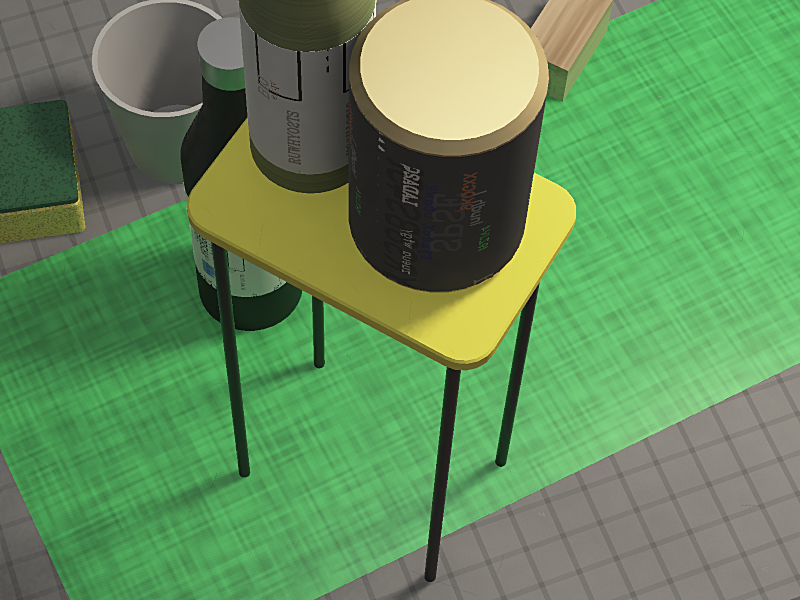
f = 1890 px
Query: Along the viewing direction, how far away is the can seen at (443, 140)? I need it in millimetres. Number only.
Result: 679
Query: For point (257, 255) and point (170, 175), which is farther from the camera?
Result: point (170, 175)
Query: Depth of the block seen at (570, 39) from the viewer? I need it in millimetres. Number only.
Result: 1135
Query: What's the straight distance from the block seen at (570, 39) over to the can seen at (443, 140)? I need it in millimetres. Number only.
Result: 474
